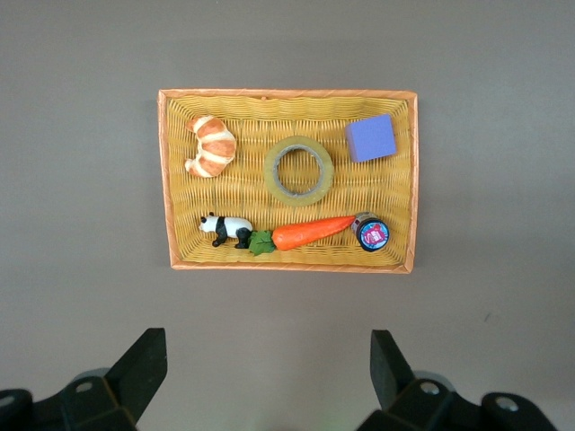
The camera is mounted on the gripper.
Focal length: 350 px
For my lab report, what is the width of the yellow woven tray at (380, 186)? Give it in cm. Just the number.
27.9
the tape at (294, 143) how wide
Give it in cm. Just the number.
10.9
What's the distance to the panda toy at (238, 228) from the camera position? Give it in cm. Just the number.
58.3
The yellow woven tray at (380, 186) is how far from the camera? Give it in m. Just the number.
0.596
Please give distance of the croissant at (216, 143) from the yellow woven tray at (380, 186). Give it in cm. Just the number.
28.1
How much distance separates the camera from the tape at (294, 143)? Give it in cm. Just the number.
54.5
